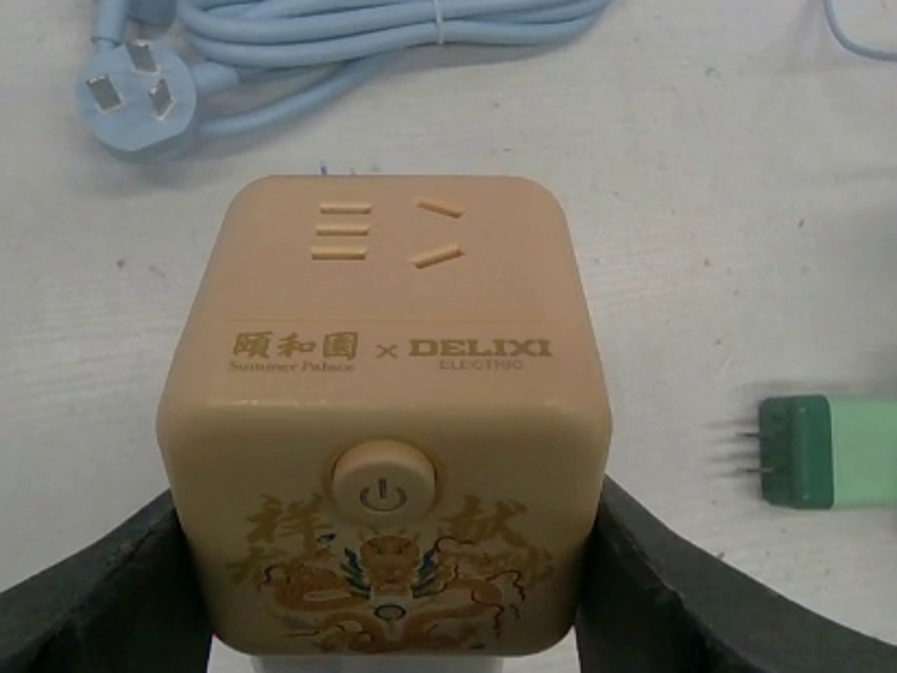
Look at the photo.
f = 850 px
Suppose two copies of the green plug slid sideways at the same speed in opposite directions. Which way, right or left, is the one that exits the photo last going?

left

If the photo were rotated 90 degrees counterclockwise, would the green plug appear above or below the beige cube socket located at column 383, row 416?

above

Is the sign of range_to(the green plug) minus range_to(the beige cube socket) negative or positive?

positive

If someone denied that the beige cube socket is nearer the camera than the green plug, would they be wrong or right?

wrong

